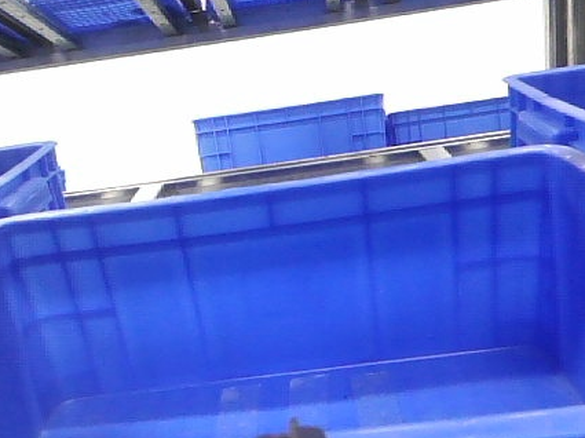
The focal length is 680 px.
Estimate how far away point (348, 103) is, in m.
1.53
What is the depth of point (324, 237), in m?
0.51
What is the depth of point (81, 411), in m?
0.55
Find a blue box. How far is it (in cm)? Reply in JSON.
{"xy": [343, 126], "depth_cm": 154.2}
